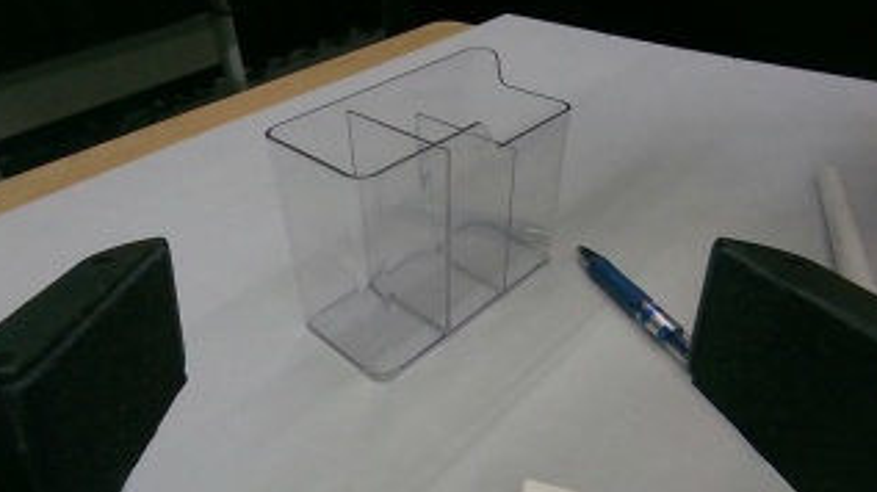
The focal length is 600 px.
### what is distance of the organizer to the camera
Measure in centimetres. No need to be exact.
22 cm

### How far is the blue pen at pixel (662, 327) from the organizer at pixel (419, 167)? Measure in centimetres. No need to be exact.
14 cm

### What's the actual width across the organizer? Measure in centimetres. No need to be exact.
13 cm

